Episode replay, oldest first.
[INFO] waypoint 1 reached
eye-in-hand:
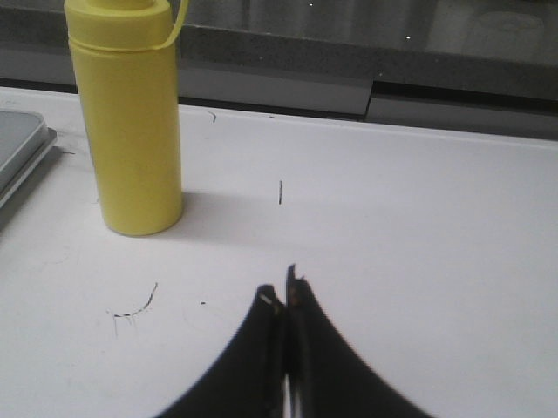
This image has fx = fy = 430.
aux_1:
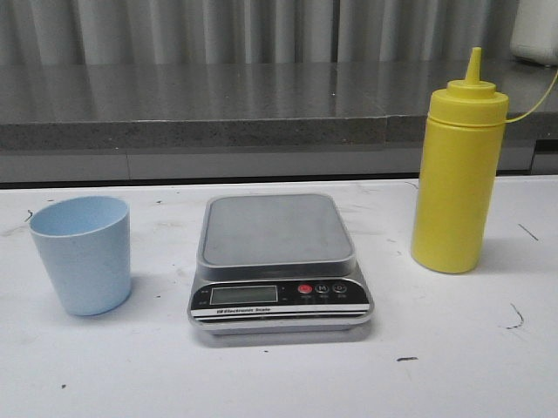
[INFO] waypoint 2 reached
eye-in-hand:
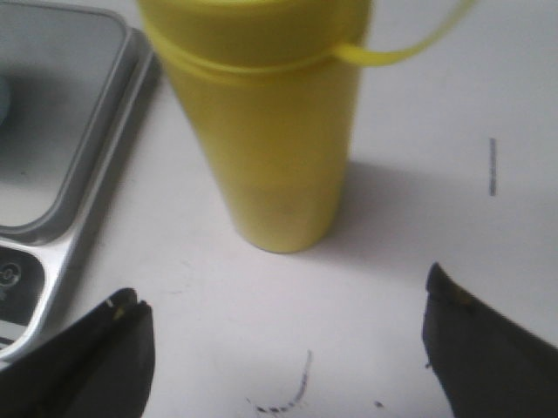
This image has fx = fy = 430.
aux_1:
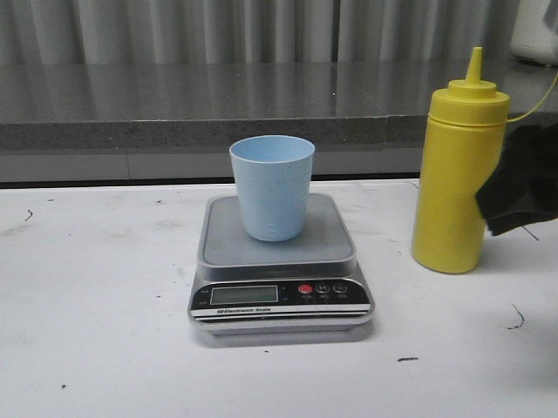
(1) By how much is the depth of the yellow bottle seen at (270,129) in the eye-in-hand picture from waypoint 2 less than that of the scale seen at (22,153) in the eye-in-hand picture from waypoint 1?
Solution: 235 millimeters
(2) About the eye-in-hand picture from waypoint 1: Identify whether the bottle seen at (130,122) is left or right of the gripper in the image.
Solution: left
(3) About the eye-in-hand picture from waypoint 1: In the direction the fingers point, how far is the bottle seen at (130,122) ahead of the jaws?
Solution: approx. 173 millimeters
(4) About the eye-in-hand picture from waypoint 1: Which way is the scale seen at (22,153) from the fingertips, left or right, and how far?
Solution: 212 millimeters to the left
